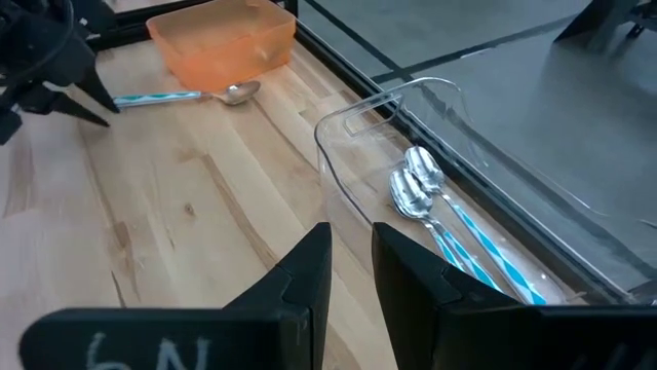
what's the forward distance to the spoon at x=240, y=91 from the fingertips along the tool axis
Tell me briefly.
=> About 37.4 centimeters.
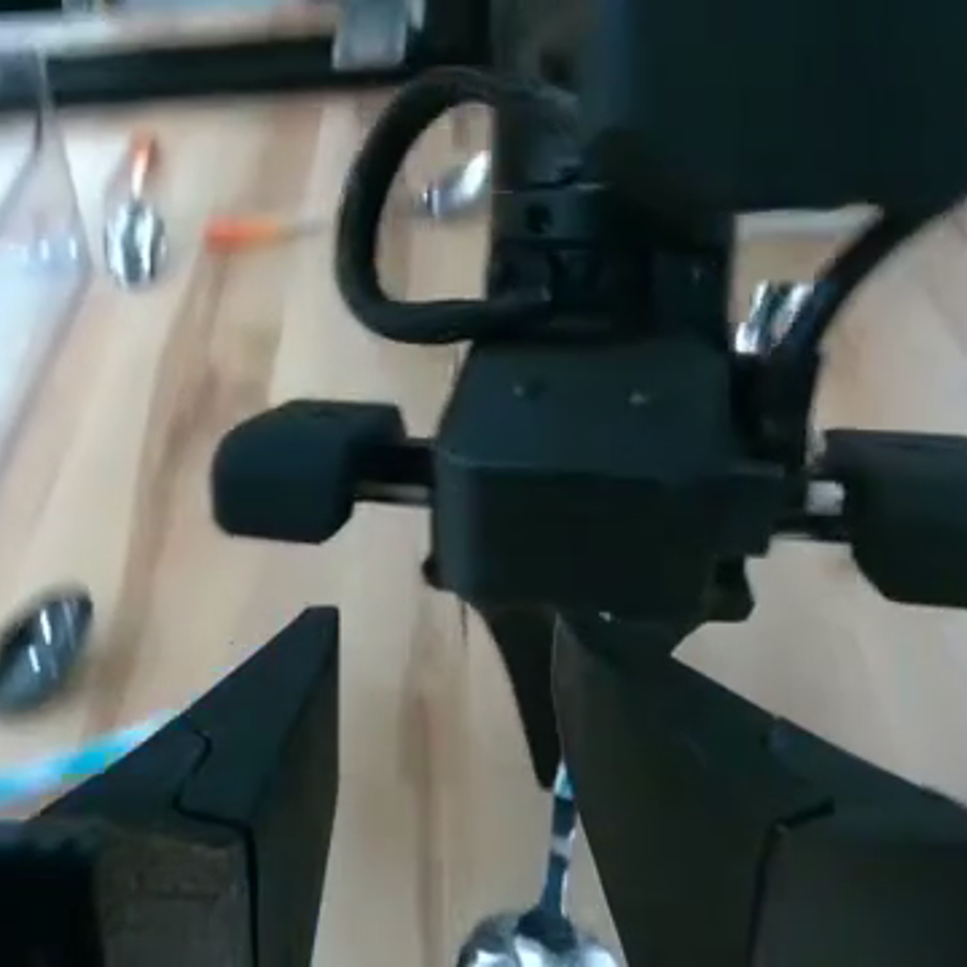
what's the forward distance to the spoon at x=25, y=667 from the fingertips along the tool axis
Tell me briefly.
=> About 16.6 centimeters.
